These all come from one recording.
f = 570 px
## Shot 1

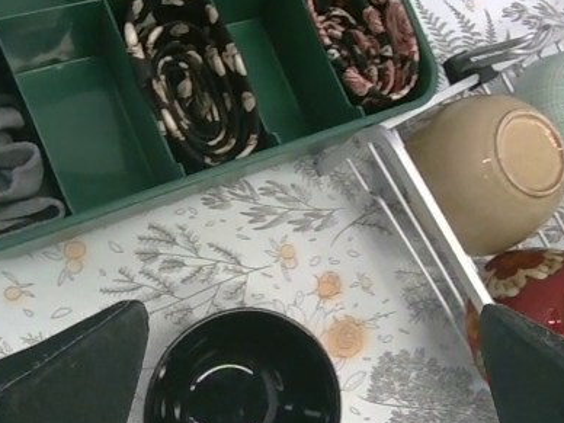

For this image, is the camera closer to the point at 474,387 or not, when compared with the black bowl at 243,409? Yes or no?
no
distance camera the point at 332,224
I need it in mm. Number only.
416
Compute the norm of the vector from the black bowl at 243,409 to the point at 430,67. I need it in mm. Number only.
249
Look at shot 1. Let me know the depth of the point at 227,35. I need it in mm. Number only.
341
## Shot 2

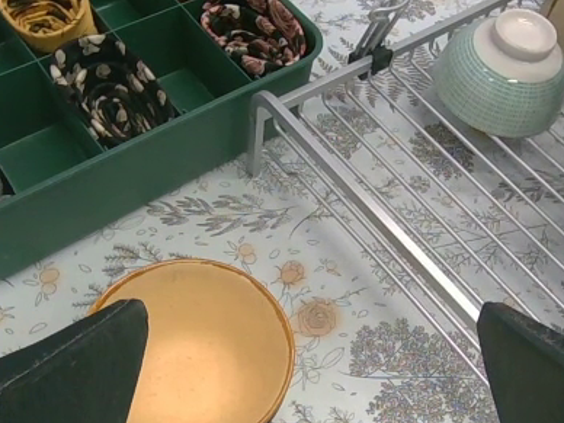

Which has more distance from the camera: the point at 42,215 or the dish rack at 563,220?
dish rack at 563,220
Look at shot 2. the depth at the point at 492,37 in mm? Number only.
435
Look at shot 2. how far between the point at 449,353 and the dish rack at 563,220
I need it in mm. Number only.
163
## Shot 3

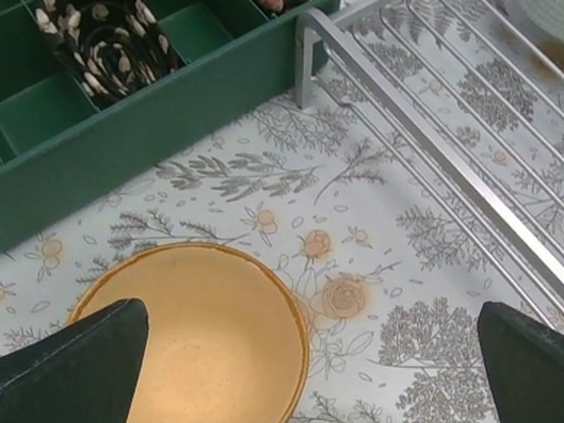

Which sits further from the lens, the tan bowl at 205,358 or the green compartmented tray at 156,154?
green compartmented tray
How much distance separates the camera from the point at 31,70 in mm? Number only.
398
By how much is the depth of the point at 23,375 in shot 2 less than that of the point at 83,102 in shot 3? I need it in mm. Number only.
311
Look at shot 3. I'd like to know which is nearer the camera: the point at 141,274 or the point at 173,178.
point at 141,274
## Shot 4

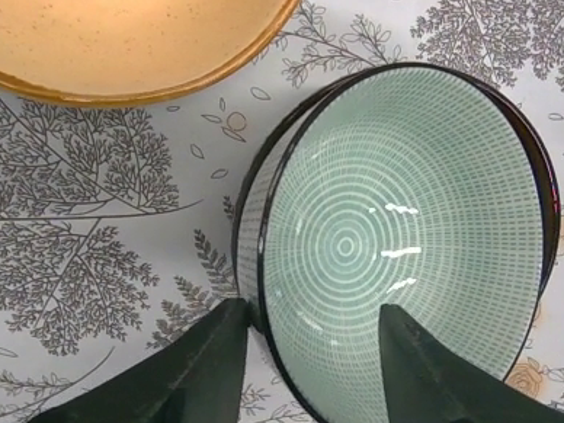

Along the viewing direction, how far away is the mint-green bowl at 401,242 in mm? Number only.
207
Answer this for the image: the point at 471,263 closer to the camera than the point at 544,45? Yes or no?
yes
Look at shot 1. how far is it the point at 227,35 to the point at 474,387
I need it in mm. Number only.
309
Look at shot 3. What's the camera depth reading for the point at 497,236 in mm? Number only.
364
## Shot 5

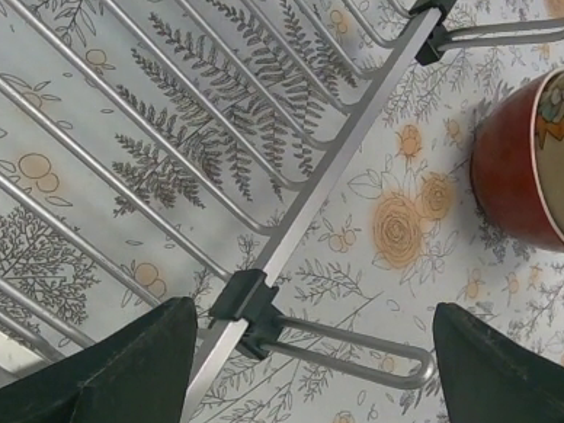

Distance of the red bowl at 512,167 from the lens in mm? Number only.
324
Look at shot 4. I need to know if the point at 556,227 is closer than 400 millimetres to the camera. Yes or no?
yes
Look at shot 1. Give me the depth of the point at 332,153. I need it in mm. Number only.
394
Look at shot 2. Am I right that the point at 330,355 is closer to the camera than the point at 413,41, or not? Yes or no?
yes
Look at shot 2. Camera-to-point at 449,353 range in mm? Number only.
389
